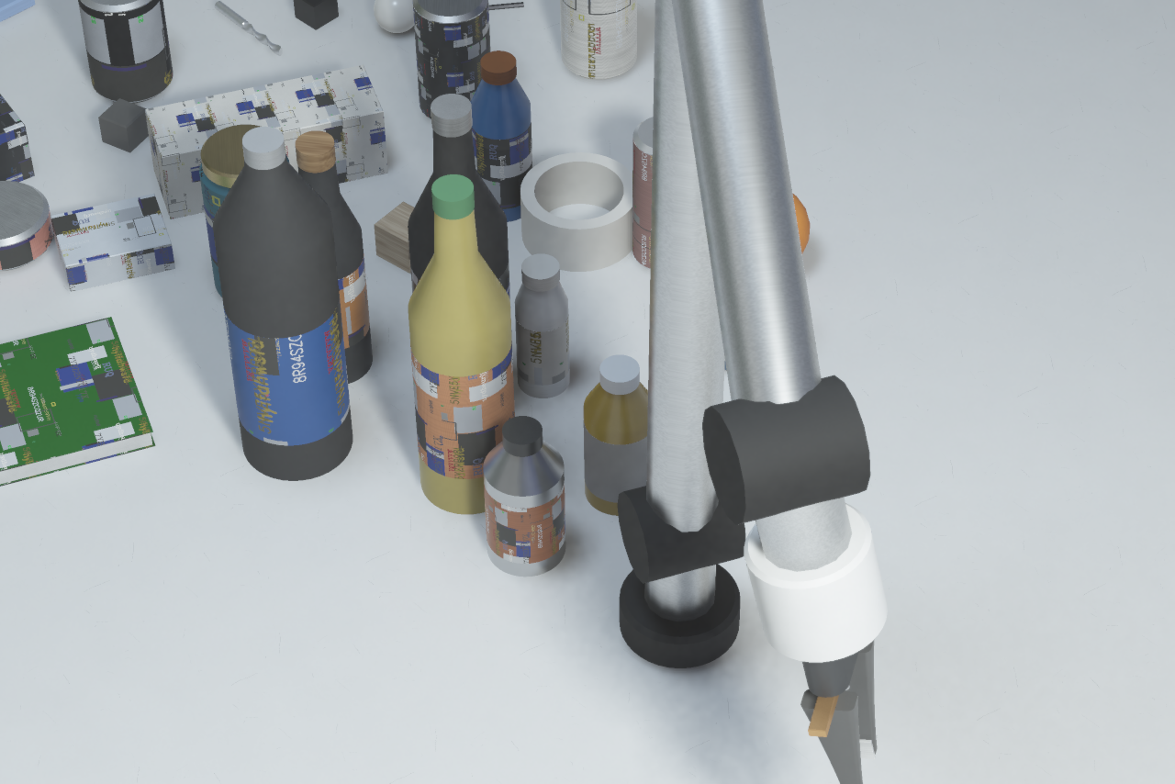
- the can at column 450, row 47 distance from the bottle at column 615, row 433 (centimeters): 49
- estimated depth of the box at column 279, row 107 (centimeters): 246
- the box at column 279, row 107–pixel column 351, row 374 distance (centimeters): 28
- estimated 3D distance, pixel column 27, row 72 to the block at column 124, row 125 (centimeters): 16
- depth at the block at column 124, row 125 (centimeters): 251
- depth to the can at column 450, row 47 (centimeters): 249
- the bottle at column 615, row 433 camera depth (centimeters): 215
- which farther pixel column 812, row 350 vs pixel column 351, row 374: pixel column 351, row 374
